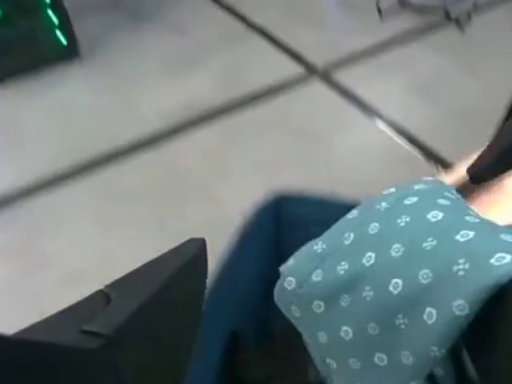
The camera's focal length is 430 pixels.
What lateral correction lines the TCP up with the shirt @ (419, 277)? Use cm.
1.8 cm to the right
